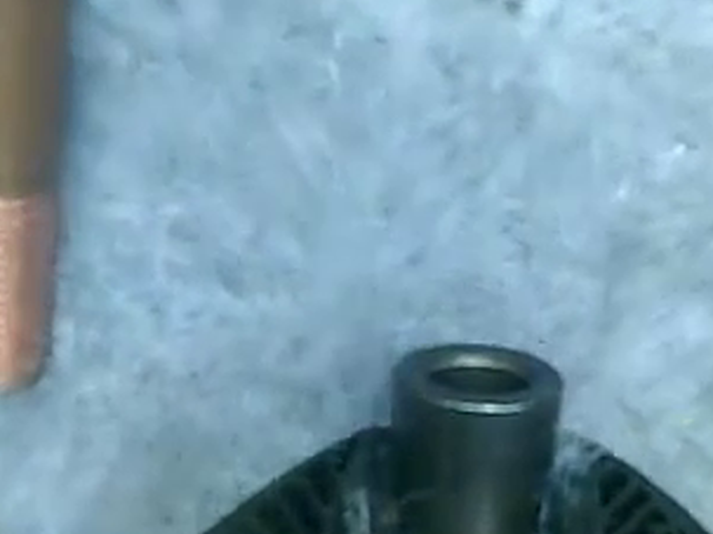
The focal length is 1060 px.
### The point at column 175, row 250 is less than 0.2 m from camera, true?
yes

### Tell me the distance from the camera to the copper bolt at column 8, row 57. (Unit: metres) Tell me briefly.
Approximately 0.100 m.

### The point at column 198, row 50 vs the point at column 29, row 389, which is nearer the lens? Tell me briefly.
The point at column 198, row 50 is closest.

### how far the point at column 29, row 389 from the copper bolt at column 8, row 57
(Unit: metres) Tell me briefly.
It comes to 0.045 m.

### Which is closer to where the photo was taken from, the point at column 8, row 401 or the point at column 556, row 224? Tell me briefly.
That would be the point at column 556, row 224.

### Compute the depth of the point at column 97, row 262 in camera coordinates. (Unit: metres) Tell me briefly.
0.120 m, roughly.

